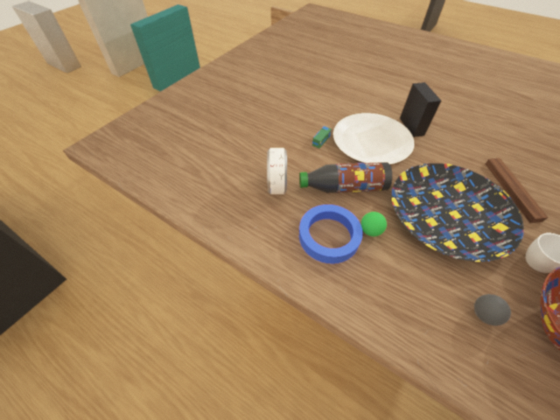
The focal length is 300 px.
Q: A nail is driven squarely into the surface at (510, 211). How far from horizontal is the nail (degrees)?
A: 56
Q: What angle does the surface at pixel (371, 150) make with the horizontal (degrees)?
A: 0
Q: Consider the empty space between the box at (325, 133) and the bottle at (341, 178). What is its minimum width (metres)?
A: 0.090
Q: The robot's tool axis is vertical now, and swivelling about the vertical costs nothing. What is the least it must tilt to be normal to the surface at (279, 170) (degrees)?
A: 42
